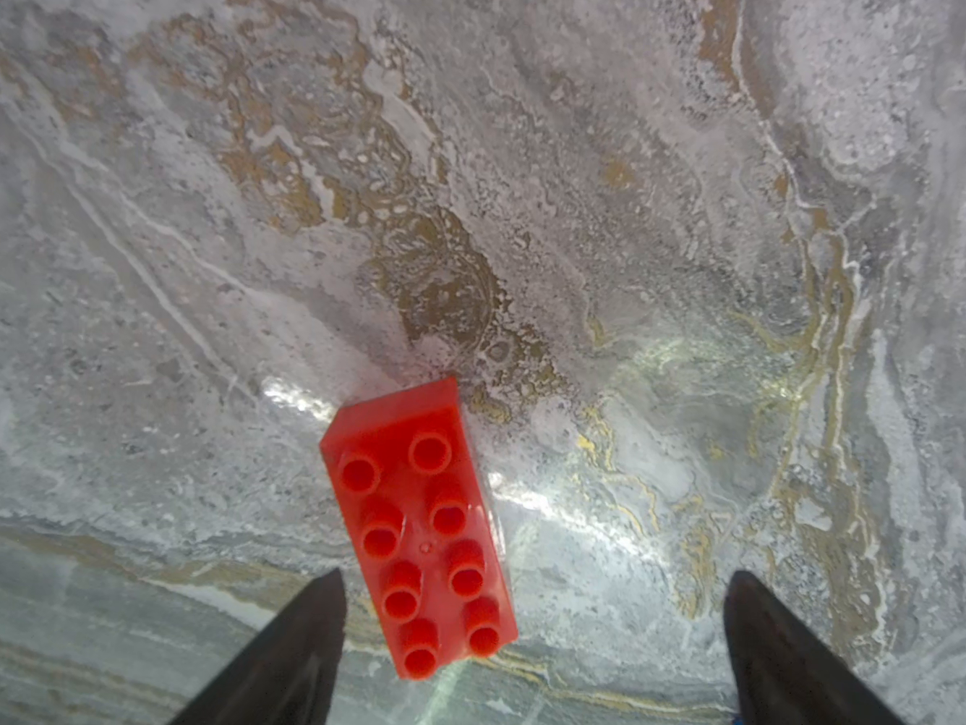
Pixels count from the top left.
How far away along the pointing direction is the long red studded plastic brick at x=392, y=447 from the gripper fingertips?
approx. 0.027 metres

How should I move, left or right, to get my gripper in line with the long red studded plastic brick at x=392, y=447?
left

